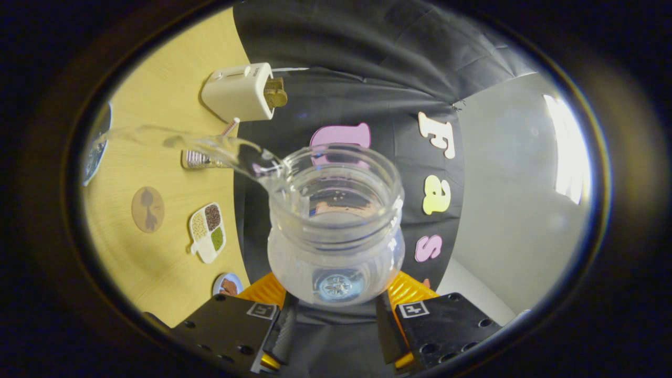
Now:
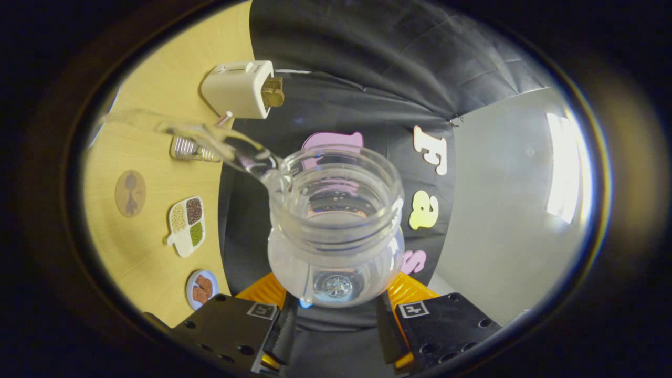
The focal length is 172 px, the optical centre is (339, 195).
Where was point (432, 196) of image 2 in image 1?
[443, 180]
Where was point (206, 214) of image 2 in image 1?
[224, 219]
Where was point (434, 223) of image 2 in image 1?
[447, 207]
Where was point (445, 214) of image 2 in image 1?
[458, 198]
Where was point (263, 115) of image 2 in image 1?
[269, 116]
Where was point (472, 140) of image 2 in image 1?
[476, 123]
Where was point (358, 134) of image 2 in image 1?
[364, 125]
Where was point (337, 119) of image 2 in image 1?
[341, 112]
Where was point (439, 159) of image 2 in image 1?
[446, 143]
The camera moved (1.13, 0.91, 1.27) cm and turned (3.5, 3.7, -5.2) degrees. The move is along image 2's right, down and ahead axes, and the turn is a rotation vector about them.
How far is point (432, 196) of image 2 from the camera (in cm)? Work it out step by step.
Match in image 1: (443, 180)
Lens distortion: too large to triangulate
Estimated depth ≈ 97.3 cm
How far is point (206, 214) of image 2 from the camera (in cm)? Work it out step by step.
Match in image 1: (224, 219)
Lens distortion: too large to triangulate
Estimated depth ≈ 41.7 cm
